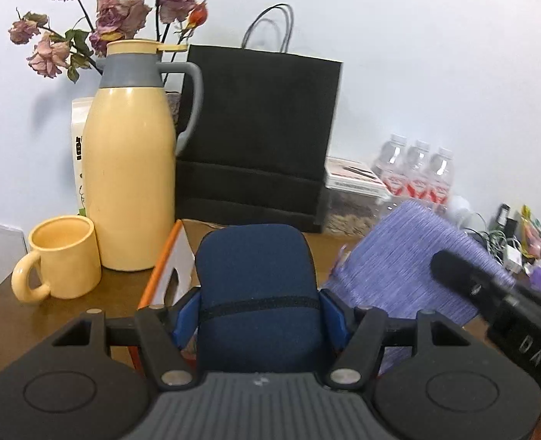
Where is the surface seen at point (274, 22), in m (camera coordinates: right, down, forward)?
(0.010, -0.376, 0.457)

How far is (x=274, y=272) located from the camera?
0.459ft

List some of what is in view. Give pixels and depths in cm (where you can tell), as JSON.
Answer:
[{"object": "soft navy-blue padded case", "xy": [256, 293], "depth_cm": 13.2}, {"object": "tall yellow thermos jug", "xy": [129, 169], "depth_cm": 31.6}, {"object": "yellow ceramic mug", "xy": [59, 258], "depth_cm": 26.5}, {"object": "lavender woven fabric pouch", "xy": [414, 266], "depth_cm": 16.9}, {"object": "orange-edged cardboard box", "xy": [165, 269], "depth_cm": 29.1}, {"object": "brown wooden table", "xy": [2, 319]}]

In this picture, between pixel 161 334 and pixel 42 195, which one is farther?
pixel 42 195

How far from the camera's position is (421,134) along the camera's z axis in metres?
0.55

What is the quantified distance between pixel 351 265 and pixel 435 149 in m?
0.51

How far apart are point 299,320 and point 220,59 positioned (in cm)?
42.1

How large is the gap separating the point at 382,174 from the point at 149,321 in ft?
1.76

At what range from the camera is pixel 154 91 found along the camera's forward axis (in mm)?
315

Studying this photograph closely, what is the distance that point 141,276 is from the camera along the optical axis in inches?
14.29

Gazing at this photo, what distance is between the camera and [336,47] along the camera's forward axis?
0.48m

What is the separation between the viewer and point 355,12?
0.44 metres

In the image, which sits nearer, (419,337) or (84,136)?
(419,337)

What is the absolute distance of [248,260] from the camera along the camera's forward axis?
0.473ft

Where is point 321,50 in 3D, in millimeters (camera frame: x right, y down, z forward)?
(100, -326, 481)

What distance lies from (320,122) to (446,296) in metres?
0.35

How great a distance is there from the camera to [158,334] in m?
0.08

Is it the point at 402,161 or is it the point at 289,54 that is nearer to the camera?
the point at 289,54
